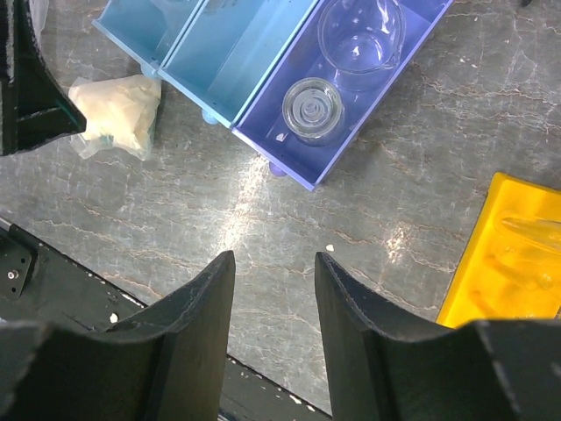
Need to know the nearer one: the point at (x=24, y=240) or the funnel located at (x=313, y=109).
the funnel located at (x=313, y=109)
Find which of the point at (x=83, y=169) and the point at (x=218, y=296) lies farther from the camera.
the point at (x=83, y=169)
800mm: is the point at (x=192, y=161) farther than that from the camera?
no
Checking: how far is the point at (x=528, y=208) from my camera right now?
265mm
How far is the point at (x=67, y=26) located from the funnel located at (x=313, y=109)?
322mm
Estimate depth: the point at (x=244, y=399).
353mm
